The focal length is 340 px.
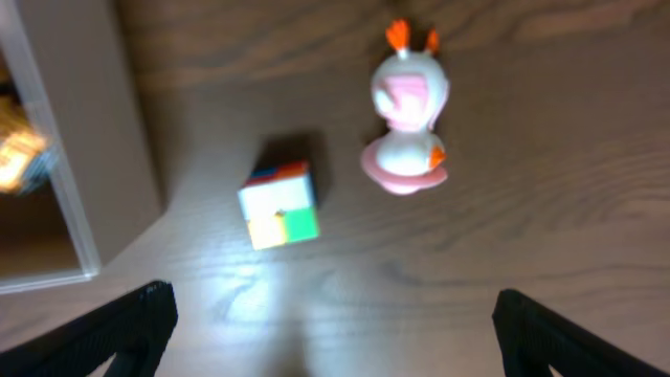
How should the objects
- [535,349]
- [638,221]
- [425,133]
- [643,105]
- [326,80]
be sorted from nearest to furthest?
[535,349] < [425,133] < [326,80] < [643,105] < [638,221]

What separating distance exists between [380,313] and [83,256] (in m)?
0.256

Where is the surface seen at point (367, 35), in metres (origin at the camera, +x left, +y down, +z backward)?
(-0.029, -0.121, -0.269)

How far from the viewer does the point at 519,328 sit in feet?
0.273

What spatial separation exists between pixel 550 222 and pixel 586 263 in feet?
0.213

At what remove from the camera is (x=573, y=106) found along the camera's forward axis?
29.5 cm

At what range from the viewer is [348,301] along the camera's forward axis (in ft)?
1.092

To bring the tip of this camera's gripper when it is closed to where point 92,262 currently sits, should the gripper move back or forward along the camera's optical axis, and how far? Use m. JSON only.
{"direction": "forward", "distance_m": 0.099}

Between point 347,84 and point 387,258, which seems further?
point 387,258

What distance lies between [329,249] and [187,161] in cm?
14.7

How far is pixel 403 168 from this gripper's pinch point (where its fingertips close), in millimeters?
176

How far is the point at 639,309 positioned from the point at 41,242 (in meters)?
0.585

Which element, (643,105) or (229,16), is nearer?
(229,16)

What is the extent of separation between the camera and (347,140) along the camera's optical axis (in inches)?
11.45

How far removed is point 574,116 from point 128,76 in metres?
0.375

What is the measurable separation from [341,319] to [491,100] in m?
0.247

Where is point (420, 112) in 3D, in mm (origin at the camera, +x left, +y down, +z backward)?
(-63, -54, -244)

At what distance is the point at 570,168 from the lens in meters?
0.310

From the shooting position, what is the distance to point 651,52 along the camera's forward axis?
0.939 feet

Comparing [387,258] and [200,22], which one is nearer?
[200,22]

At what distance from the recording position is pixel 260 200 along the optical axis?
0.817 ft

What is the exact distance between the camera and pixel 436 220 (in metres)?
0.316

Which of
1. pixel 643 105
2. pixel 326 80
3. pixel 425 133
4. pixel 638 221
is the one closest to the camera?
pixel 425 133

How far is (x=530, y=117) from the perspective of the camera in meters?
0.295

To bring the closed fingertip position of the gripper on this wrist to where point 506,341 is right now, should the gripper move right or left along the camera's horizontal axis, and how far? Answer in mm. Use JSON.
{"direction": "right", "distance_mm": 47}

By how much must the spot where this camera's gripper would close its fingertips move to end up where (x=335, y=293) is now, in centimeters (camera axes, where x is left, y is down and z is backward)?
(-0.4, 6.9, -23.5)

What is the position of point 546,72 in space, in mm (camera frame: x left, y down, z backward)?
(-183, -97, -286)
